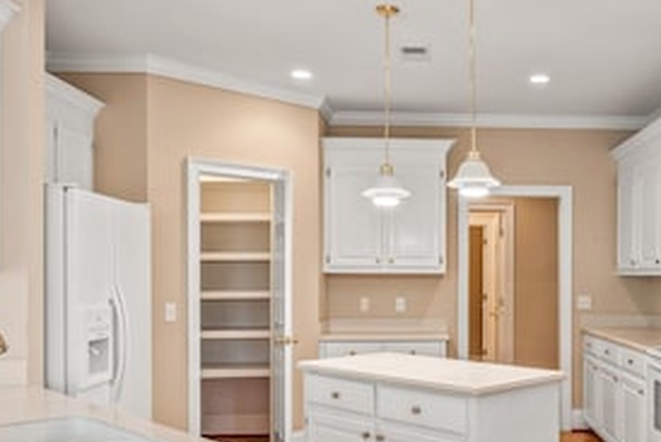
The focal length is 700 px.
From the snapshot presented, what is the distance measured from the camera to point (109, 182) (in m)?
4.72

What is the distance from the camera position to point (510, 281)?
22.8ft

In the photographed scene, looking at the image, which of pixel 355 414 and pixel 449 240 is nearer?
pixel 355 414

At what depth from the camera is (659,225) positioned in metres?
4.61

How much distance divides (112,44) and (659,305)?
433 centimetres

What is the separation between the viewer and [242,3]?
3.75m

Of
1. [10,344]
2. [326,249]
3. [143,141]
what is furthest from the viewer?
[326,249]

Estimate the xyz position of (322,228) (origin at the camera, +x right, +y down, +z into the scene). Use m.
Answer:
(-0.02, 0.07, 5.56)

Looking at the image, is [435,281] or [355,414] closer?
[355,414]

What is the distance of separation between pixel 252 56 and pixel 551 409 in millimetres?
2838

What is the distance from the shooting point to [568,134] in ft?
19.0

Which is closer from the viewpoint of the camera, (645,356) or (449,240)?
(645,356)

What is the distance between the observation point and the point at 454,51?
14.1 ft

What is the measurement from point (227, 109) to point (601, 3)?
8.65ft

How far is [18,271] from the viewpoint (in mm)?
3157

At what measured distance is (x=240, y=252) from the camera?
19.7ft

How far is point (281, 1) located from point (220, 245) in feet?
9.14

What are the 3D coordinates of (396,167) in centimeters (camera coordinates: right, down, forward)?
(56, -41, 557)

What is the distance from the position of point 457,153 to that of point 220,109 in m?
2.00

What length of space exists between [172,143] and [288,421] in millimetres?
2027

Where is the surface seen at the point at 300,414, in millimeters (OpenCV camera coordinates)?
(-186, 1412, 5155)

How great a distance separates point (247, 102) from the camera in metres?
5.17

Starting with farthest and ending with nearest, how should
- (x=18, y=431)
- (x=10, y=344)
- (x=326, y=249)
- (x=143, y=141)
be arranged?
(x=326, y=249)
(x=143, y=141)
(x=10, y=344)
(x=18, y=431)
